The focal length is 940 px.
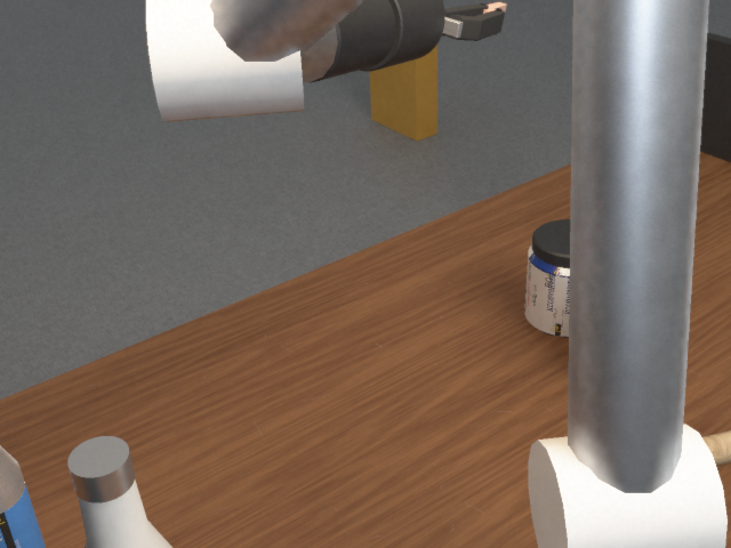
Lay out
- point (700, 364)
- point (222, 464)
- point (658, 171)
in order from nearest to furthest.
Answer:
point (658, 171), point (222, 464), point (700, 364)

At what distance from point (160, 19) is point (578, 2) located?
236 millimetres

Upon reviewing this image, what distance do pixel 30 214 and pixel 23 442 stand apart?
197.1cm

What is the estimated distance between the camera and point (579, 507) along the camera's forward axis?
47.9 centimetres

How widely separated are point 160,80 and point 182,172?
2.367 meters

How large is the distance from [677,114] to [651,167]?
0.025 metres

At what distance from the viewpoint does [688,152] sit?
16.81 inches

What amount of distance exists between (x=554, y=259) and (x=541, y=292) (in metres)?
0.040

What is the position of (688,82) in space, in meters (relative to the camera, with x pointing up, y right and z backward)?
(0.084, 0.142, -0.415)

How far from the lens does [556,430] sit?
810 millimetres

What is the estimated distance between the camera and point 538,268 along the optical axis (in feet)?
2.936

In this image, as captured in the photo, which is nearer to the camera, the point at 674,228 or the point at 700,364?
the point at 674,228

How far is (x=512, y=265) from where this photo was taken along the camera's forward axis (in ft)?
3.417

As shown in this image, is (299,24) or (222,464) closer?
(299,24)

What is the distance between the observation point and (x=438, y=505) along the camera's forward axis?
74.2 centimetres

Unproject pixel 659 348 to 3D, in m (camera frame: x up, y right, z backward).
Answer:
(-0.036, 0.142, -0.455)

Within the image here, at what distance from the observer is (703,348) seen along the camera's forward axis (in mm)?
900

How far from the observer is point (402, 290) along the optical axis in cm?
100.7

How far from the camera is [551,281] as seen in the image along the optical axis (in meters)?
0.889

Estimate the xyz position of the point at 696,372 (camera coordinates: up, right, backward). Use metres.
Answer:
(-0.091, 0.306, -0.869)

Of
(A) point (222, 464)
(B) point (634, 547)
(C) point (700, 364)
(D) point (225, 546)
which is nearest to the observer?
(B) point (634, 547)

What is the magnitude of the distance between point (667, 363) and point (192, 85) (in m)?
0.299

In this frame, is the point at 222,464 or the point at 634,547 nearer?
the point at 634,547
